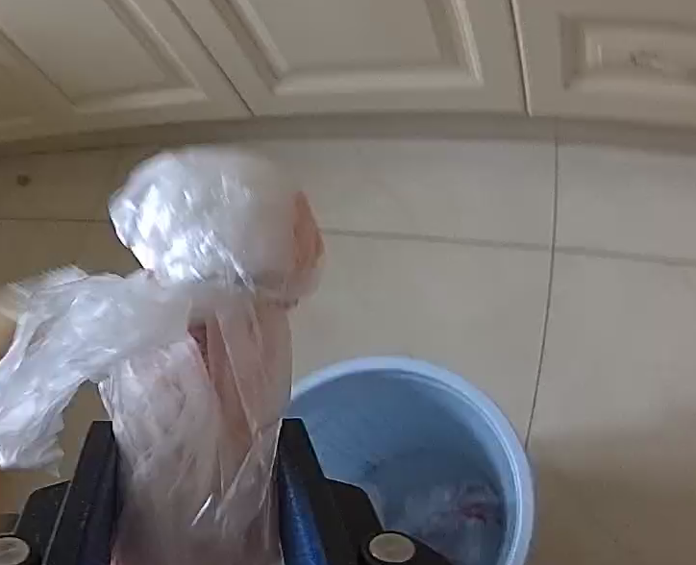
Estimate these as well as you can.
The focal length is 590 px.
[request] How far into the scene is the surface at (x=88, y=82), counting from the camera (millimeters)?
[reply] 853 millimeters.
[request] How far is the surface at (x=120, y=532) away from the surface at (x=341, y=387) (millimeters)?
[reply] 413 millimeters.
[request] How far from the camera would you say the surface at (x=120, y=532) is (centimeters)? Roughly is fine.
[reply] 9 centimeters.
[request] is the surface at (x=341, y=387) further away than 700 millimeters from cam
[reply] No.
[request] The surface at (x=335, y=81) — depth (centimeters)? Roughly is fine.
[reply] 77 centimeters.
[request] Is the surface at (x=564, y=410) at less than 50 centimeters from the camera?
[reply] No.
